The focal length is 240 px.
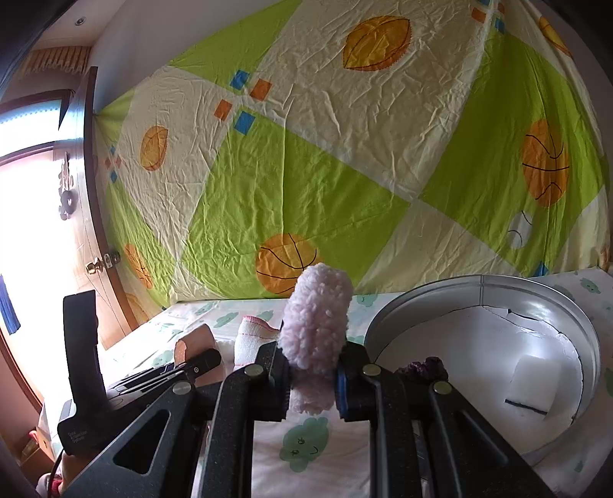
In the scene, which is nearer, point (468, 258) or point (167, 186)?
point (468, 258)

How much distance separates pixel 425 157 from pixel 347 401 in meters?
0.363

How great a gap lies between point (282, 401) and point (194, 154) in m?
0.518

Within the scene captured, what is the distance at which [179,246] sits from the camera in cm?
53.7

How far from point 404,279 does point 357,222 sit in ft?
0.478

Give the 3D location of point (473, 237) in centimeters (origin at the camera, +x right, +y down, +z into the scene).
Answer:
(29.5, -4.7, 34.7)

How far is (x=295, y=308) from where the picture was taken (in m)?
0.104

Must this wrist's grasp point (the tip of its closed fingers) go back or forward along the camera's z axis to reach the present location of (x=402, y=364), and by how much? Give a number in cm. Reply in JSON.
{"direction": "forward", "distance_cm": 11.8}

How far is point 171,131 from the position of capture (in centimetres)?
42.7

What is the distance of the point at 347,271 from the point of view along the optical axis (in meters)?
0.443

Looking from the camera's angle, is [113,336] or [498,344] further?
[113,336]

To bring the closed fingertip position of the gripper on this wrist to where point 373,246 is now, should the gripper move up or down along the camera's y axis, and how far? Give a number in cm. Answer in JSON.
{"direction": "up", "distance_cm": 6.8}

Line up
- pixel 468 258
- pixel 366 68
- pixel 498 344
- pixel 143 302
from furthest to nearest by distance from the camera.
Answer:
pixel 143 302, pixel 468 258, pixel 366 68, pixel 498 344

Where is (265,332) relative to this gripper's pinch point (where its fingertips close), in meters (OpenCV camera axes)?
(-0.063, 0.060, 0.189)

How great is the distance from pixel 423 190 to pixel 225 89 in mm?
427

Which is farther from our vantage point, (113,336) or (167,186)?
(113,336)

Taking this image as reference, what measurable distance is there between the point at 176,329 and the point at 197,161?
1.278 ft

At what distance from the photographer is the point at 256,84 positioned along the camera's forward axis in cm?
33.8

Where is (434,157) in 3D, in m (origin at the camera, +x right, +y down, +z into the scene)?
(0.196, -0.168, 0.305)

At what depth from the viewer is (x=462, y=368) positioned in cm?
20.5

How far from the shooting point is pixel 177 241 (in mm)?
533

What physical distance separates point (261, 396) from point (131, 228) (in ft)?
2.542

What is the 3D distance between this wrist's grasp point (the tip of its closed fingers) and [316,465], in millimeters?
145

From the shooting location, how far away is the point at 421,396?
0.223 feet

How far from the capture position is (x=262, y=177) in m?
0.403

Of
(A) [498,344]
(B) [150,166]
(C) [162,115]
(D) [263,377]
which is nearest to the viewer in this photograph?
(D) [263,377]

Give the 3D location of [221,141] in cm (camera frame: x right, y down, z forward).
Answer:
(-17.5, -24.5, 40.0)
